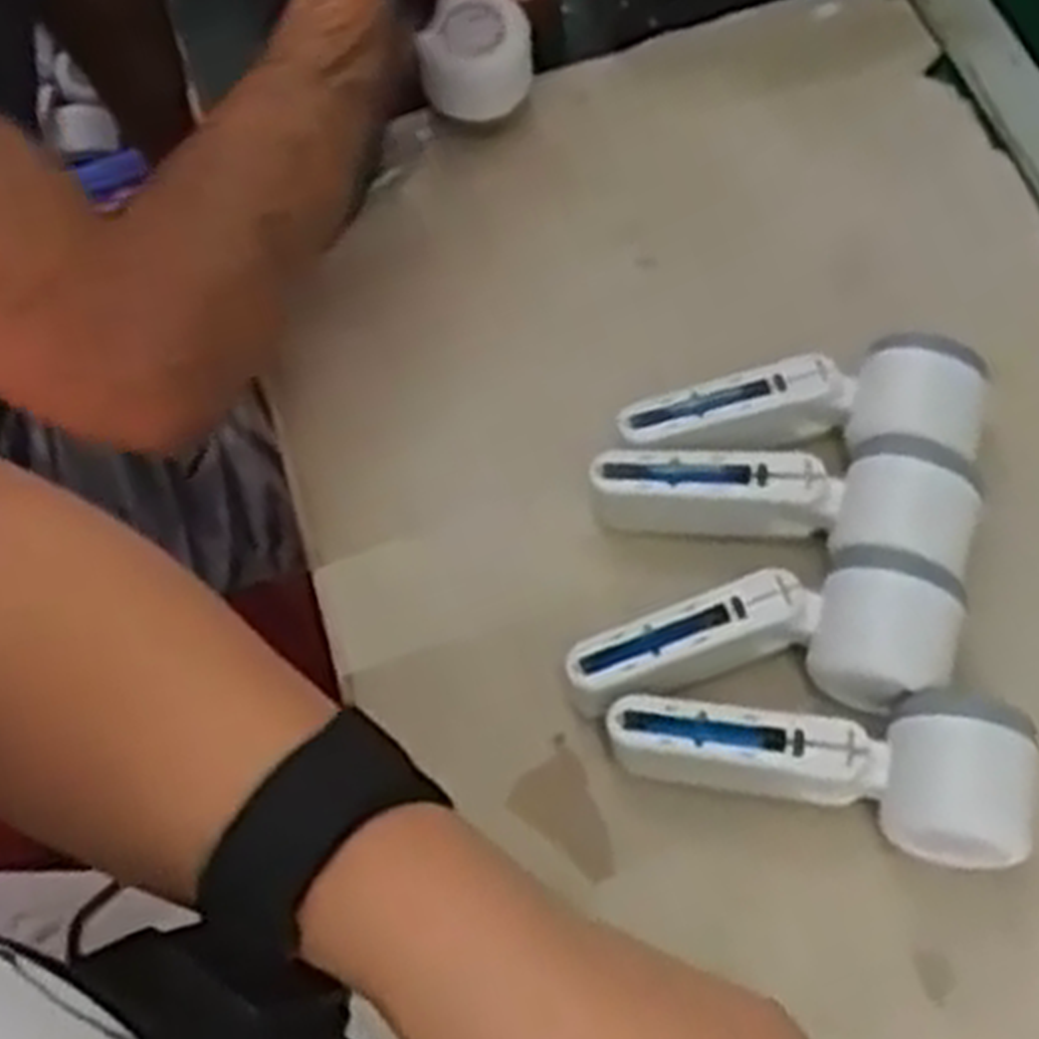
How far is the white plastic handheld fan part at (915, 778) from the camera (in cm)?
60.9
